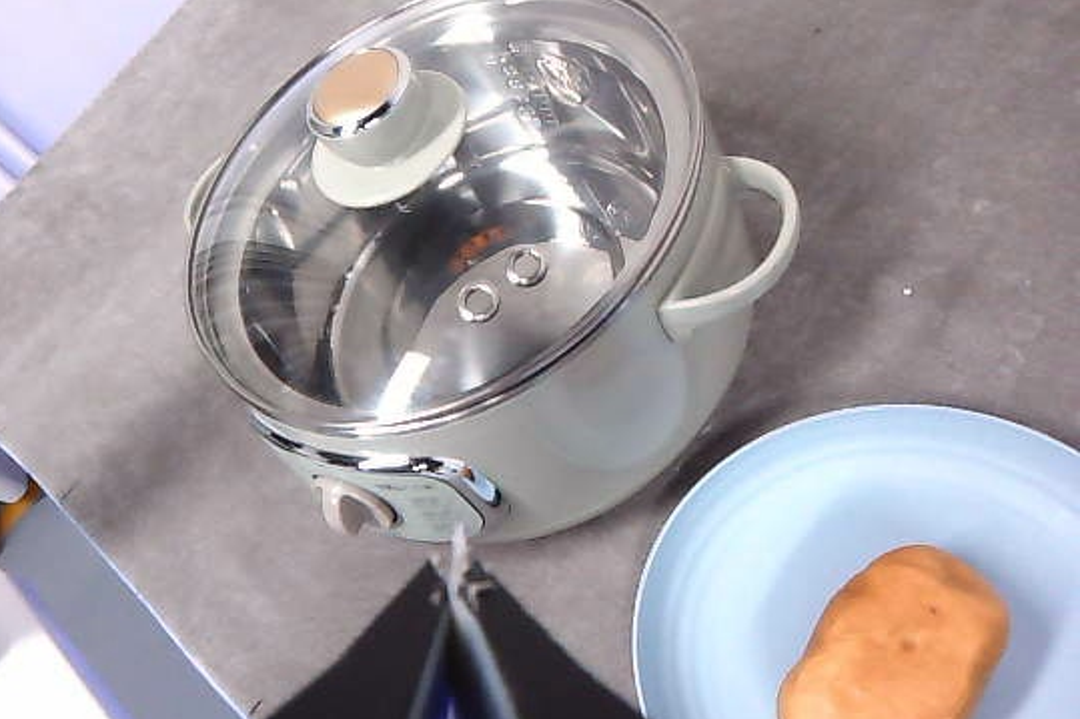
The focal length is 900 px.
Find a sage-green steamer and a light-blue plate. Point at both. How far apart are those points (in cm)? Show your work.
Sage-green steamer: pixel (640, 411), depth ≈ 36.4 cm
Light-blue plate: pixel (760, 531), depth ≈ 38.9 cm
Offset in the image plane ≈ 7.7 cm
Depth offset = 38.9 - 36.4 = 2.5 cm
Total distance = sqrt(offset in the image plane^2 + depth offset^2) = sqrt(7.7^2 + 2.5^2) = 8.1 cm
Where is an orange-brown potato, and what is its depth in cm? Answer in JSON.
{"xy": [898, 655], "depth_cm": 30.6}
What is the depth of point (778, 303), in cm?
44.8
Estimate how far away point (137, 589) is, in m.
0.52
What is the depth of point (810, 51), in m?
0.52
